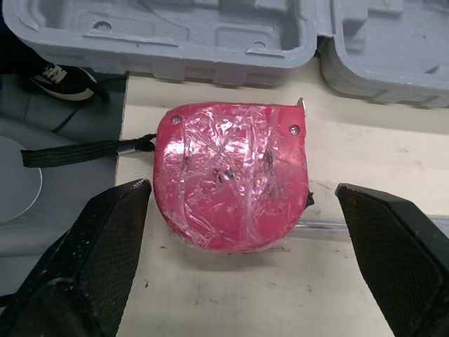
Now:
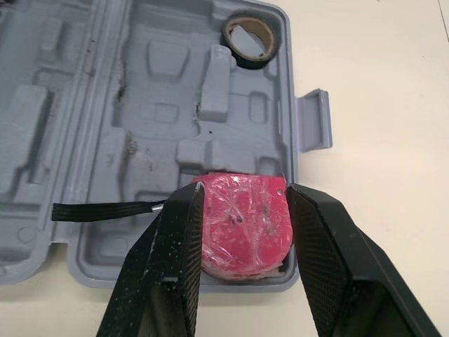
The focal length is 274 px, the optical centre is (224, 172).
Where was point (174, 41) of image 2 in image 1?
out of view
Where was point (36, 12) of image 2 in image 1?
out of view
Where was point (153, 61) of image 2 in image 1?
out of view
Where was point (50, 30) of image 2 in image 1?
out of view
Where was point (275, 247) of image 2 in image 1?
moved
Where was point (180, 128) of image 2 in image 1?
out of view
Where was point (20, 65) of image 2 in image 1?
out of view
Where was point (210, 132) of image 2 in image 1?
out of view
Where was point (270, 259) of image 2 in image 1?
moved
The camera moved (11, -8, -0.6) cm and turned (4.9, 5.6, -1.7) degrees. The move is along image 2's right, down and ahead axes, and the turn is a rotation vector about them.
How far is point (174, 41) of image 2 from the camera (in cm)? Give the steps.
Match in image 1: out of view, so can't triangulate
Depth ≈ 19.4 cm
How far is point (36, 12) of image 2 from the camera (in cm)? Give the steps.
Match in image 1: out of view, so can't triangulate
Depth ≈ 17.7 cm
